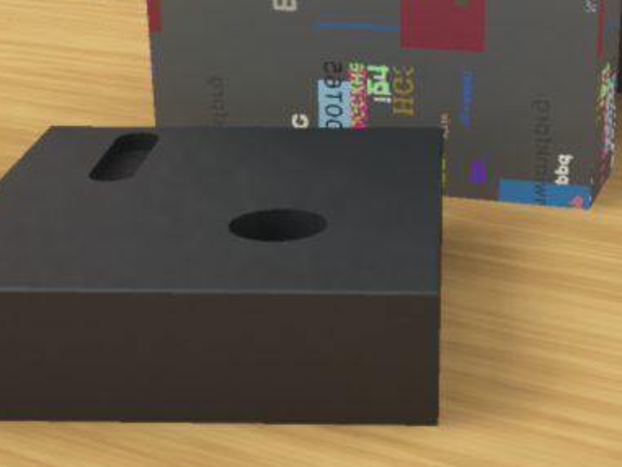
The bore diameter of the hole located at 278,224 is 2.0 cm.
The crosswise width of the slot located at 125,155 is 1.0 cm.
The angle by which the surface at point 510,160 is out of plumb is 0°.
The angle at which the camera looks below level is 19°.
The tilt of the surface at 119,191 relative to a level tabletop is 0°.
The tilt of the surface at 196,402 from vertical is 0°.
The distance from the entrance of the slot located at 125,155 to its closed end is 0.4 cm.
